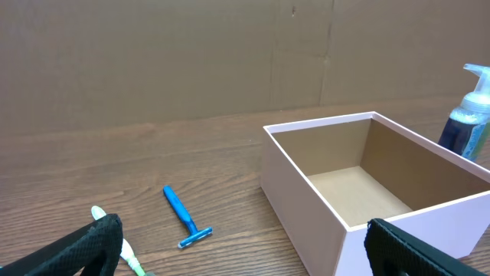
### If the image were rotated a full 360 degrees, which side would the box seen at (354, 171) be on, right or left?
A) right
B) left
A)

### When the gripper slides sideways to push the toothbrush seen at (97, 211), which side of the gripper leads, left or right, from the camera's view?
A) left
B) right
A)

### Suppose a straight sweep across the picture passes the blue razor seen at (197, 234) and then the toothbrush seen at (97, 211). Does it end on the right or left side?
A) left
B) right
A)

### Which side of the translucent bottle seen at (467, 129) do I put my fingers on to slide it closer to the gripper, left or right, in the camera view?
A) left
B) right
B)

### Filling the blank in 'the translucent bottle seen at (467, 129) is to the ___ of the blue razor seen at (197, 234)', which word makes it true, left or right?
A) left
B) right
B)

